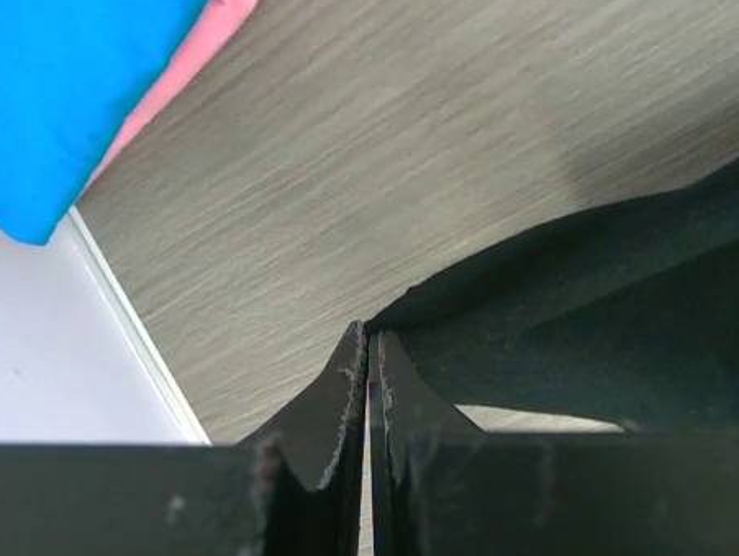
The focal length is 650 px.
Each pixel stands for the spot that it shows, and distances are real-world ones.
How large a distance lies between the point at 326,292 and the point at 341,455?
1.059 ft

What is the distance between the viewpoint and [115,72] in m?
0.316

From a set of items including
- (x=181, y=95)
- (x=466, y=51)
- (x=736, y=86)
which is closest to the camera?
(x=736, y=86)

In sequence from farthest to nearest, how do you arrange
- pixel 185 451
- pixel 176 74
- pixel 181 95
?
pixel 181 95, pixel 176 74, pixel 185 451

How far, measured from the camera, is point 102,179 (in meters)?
0.436

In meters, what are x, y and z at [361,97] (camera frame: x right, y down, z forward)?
(-0.005, -0.102, 0.361)

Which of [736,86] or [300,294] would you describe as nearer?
[736,86]

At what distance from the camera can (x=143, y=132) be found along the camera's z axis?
41.6cm

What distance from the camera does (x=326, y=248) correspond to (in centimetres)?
39.2

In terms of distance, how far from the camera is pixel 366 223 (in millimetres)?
379

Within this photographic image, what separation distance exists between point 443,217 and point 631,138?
10.7 centimetres

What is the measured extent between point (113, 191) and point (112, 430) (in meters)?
0.167

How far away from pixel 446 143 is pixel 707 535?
0.333 metres

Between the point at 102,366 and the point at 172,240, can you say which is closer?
the point at 172,240

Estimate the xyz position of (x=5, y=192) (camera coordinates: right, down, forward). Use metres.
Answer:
(-0.218, -0.051, 0.387)

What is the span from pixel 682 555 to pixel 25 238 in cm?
44.6

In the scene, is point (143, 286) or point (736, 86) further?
point (143, 286)

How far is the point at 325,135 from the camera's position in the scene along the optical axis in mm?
374

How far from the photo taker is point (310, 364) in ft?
1.368

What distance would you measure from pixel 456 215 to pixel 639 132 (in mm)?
104

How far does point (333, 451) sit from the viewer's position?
79 mm

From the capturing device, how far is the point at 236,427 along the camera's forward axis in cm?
45.0

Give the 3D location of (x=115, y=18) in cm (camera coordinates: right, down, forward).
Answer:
(-11.8, -12.1, 29.7)
